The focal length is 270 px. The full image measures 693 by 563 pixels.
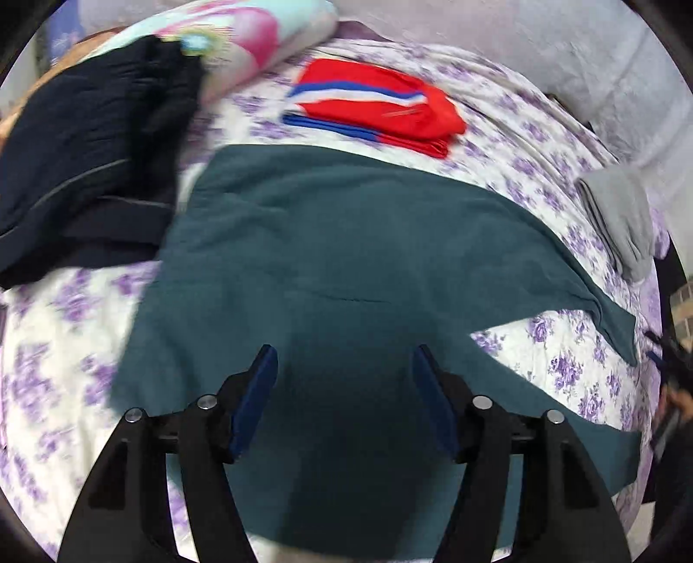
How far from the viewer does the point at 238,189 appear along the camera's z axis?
179 mm

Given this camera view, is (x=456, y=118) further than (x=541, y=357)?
Yes

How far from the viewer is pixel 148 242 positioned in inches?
6.03

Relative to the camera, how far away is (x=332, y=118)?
262 mm

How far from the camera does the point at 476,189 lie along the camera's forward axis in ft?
0.879

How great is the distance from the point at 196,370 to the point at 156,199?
13.4 cm

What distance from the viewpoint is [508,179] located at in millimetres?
311

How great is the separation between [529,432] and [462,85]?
0.496m

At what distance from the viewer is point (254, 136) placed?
0.234 m

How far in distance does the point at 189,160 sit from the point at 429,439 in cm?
29.6

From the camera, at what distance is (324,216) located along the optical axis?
0.670ft

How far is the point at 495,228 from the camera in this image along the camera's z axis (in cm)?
24.6

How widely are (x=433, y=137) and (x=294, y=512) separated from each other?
0.383 meters

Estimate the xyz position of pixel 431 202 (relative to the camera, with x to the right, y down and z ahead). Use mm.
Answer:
(82, -77, 236)

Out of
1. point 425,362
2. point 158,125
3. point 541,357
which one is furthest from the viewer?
point 541,357

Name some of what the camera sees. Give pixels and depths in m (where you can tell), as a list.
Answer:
- folded garment (377, 103): 0.293 m
- plain grey garment (624, 216)
- pants (346, 242): 0.198 m
- navy garment (87, 151)

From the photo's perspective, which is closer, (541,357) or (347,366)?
(347,366)

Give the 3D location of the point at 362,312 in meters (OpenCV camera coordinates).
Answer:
(0.012, 0.018, 0.170)
